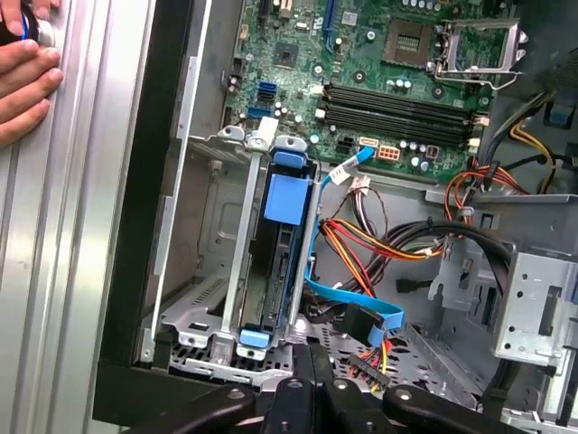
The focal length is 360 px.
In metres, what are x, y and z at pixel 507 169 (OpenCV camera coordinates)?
(0.210, -0.050, 0.341)

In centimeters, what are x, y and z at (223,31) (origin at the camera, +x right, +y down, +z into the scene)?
(-5.6, -16.3, 30.4)

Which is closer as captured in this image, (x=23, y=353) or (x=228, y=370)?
(x=228, y=370)

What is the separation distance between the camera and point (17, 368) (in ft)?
1.26

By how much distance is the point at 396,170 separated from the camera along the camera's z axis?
340 mm

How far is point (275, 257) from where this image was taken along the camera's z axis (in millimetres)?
210

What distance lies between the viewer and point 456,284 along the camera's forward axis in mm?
301

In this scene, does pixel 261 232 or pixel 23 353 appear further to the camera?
pixel 23 353

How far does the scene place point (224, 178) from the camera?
360 millimetres

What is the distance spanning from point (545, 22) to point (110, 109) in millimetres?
400

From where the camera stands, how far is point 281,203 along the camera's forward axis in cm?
20.4

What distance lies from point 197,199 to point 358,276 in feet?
0.52

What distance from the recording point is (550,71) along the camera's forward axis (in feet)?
0.92

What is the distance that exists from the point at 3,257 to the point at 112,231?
0.12 meters

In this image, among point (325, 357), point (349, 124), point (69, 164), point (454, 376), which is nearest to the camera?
point (325, 357)

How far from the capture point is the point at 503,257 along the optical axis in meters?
0.25

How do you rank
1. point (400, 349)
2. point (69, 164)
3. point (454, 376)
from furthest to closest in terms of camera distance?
point (69, 164) > point (400, 349) > point (454, 376)

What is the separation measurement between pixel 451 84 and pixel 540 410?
270 mm

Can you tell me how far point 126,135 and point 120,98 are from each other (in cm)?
3.8

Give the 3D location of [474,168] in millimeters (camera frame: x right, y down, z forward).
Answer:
(169, -48, 323)

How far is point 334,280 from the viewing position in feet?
1.18

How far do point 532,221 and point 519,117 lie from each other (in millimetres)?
126

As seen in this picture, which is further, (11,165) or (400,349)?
(11,165)
